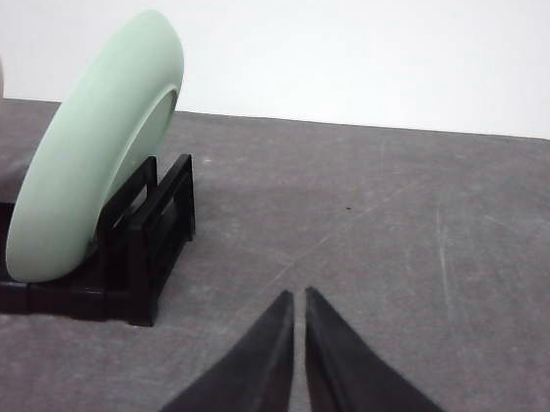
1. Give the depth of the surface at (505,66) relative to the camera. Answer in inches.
26.2 inches
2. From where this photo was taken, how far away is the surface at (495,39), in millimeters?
650 millimeters
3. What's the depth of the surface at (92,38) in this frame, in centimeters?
69.4 centimeters
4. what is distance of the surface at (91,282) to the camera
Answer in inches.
12.0 inches
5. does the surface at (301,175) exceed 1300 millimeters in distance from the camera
no
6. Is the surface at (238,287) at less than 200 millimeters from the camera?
no
